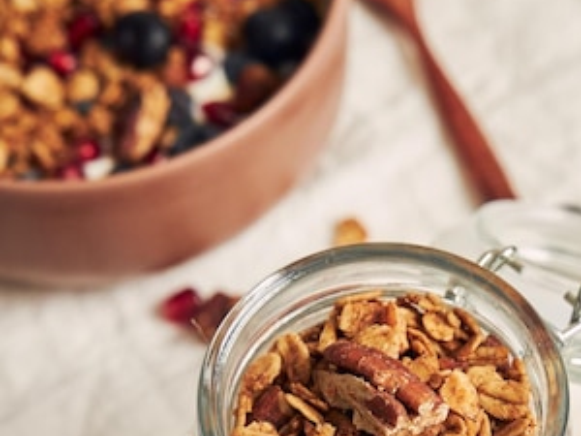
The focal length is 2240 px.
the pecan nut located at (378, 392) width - 0.02 meters
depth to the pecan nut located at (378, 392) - 0.51 meters
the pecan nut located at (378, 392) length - 0.03 meters
